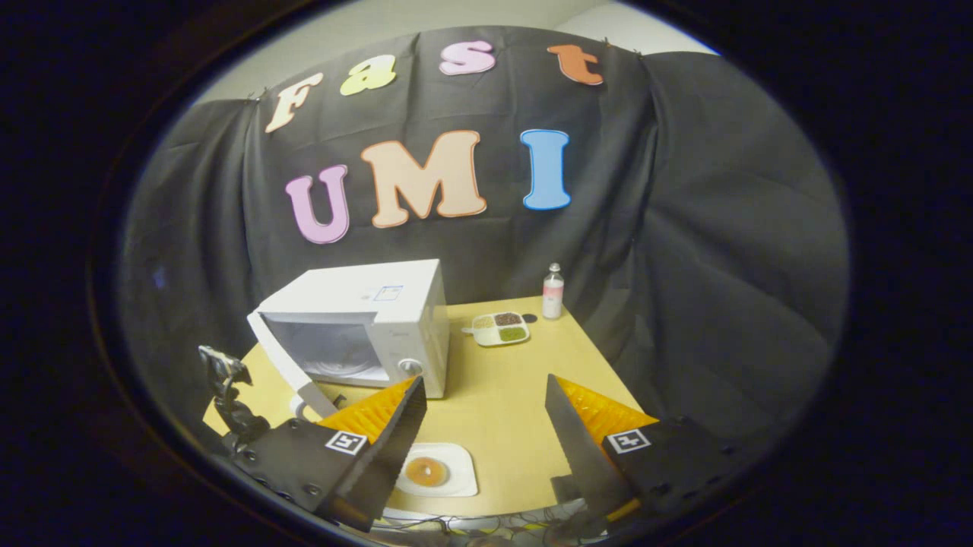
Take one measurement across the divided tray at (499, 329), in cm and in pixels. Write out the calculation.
True size ≈ 16.5 cm
Edge pixels: (472, 333), (527, 325)
Size in the image = √((527 - 472)² + (333 - 325)²) = 56 px
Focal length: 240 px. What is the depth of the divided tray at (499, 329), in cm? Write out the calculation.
Depth = focal length · true size / size in the image = 240 · 16.5 / 56 = 70.7 cm
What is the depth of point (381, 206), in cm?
69.6
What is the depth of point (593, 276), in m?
0.855
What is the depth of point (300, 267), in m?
0.761
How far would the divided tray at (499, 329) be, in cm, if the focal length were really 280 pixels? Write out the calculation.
Depth = focal length · true size / size in the image = 280 · 16.5 / 56 = 82.5 cm
